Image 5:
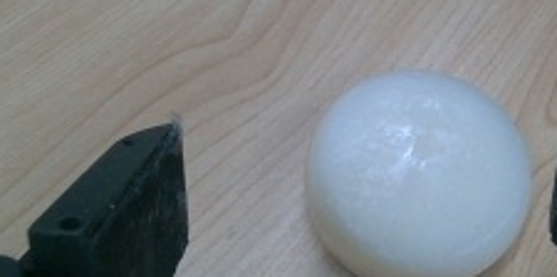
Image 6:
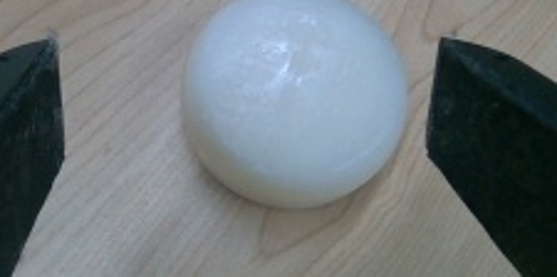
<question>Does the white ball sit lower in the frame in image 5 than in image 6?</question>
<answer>Yes.</answer>
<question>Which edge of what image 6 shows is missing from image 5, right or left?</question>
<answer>Right.</answer>
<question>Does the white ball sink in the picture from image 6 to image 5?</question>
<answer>Yes.</answer>
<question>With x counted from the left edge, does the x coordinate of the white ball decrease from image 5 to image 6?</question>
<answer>Yes.</answer>
